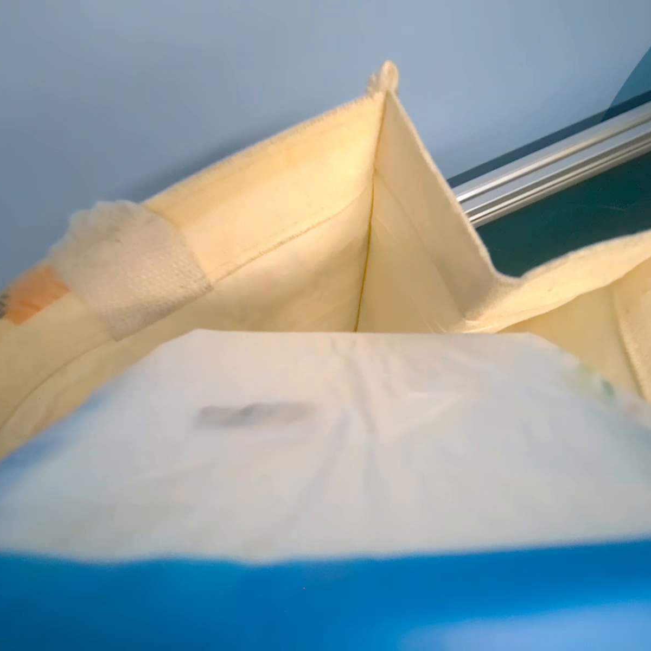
How far forward must the end effector still travel before its fingertips come level with the canvas bag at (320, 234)? Roughly is fine. -> The approach depth from the fingertips to the canvas bag is about 86 mm.
For the tool to point directly at the canvas bag, does it move up or down in the camera picture? -> Judging by the wrist camera, the tool tip reaches alignment with the canvas bag by moving up.
left/right distance from the fingertips to the canvas bag
Roughly is fine. -> The off-center distance of the canvas bag from the gripper centerline is 13 mm to the left.
